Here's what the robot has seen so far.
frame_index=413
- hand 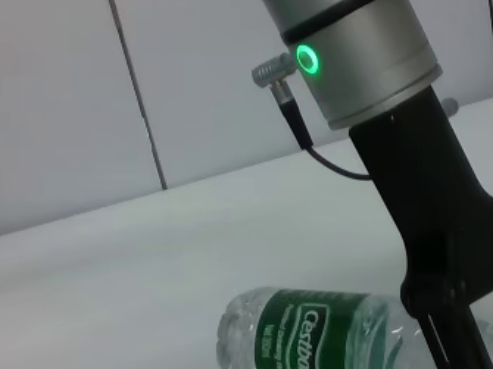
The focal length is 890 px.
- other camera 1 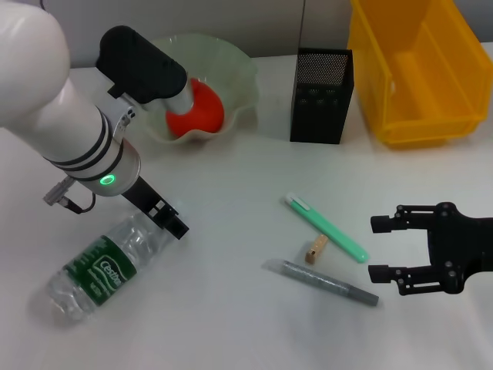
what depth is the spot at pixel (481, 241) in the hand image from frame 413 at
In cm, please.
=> The camera sees the spot at pixel (481, 241) in the hand image from frame 413 at a depth of 37.9 cm.
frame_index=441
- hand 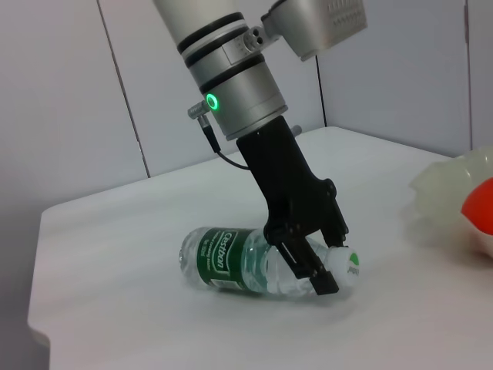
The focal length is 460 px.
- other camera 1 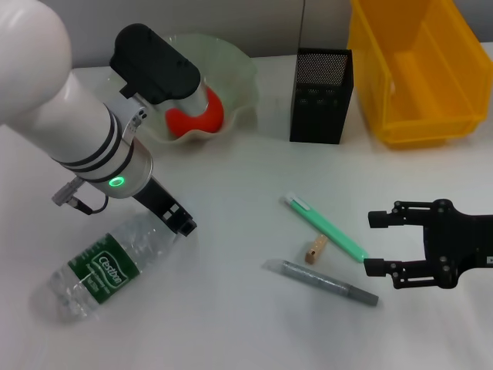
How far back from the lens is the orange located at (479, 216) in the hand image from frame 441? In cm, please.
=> The orange located at (479, 216) in the hand image from frame 441 appears at a camera distance of 41.7 cm.
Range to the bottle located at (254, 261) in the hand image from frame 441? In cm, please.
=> By my estimate, the bottle located at (254, 261) in the hand image from frame 441 is 41.7 cm from the camera.
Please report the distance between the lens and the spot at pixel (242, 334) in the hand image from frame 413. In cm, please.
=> The spot at pixel (242, 334) in the hand image from frame 413 is at a depth of 45.8 cm.
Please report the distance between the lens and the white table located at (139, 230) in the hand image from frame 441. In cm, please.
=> The range from the camera to the white table located at (139, 230) in the hand image from frame 441 is 66.5 cm.
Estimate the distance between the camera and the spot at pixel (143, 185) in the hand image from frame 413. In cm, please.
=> The range from the camera to the spot at pixel (143, 185) in the hand image from frame 413 is 93.0 cm.
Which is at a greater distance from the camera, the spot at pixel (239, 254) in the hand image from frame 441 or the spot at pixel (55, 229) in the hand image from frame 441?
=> Between the spot at pixel (239, 254) in the hand image from frame 441 and the spot at pixel (55, 229) in the hand image from frame 441, the greater distance from the camera belongs to the spot at pixel (55, 229) in the hand image from frame 441.
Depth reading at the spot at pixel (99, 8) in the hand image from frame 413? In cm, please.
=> The picture puts the spot at pixel (99, 8) in the hand image from frame 413 at a depth of 87.8 cm.
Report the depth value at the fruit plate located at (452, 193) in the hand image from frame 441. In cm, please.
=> From the lens, the fruit plate located at (452, 193) in the hand image from frame 441 is about 51.3 cm away.
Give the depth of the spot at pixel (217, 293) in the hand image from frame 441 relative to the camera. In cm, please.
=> By my estimate, the spot at pixel (217, 293) in the hand image from frame 441 is 47.0 cm from the camera.
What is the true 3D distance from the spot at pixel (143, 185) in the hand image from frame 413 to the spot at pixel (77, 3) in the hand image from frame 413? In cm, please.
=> The actual distance between the spot at pixel (143, 185) in the hand image from frame 413 and the spot at pixel (77, 3) in the hand image from frame 413 is close to 18.8 cm.
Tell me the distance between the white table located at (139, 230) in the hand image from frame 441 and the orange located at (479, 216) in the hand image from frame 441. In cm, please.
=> Measured in 3D, the distance from the white table located at (139, 230) in the hand image from frame 441 to the orange located at (479, 216) in the hand image from frame 441 is 44.0 cm.
